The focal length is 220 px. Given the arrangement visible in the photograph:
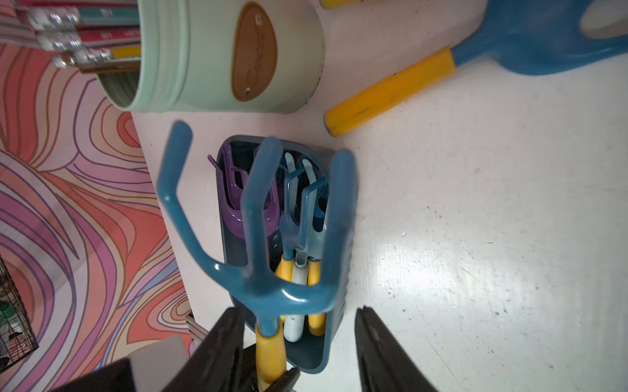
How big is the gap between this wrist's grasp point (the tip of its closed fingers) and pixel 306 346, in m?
0.211

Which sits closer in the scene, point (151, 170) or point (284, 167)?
point (284, 167)

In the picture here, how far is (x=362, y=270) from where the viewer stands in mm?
248

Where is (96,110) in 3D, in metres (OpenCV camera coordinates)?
(-0.502, -0.192, 0.531)

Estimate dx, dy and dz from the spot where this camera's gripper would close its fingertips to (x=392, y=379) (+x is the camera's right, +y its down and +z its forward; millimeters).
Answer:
(25, -1, -31)

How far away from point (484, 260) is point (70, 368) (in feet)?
2.649

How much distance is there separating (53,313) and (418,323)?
71.8 cm

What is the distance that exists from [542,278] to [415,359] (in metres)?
0.143

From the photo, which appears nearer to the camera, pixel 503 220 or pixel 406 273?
pixel 503 220

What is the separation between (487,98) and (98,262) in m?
0.760

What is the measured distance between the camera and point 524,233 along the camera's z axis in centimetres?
15.8

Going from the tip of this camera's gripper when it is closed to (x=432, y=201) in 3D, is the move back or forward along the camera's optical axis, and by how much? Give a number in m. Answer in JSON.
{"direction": "forward", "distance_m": 0.093}

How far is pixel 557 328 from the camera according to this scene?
6.31 inches

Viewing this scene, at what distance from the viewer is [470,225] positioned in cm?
17.6

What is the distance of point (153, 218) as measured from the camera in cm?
61.3

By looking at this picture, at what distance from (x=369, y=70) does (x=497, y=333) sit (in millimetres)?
235

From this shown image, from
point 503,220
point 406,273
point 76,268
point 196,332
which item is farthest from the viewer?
point 196,332

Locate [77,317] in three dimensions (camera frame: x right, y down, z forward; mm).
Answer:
(-520, 262, 503)

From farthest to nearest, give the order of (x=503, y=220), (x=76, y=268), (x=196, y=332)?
1. (x=196, y=332)
2. (x=76, y=268)
3. (x=503, y=220)

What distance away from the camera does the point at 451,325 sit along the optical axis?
0.671 ft

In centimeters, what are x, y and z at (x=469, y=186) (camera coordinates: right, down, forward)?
(12.8, -0.6, 17.0)

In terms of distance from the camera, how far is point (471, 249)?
0.180 metres

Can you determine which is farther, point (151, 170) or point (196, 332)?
point (196, 332)

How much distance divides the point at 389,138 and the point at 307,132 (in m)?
0.090

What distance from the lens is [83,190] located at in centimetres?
51.3

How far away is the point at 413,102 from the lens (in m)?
0.179

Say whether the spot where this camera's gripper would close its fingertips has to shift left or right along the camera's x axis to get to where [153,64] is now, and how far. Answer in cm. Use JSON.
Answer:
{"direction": "left", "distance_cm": 8.1}
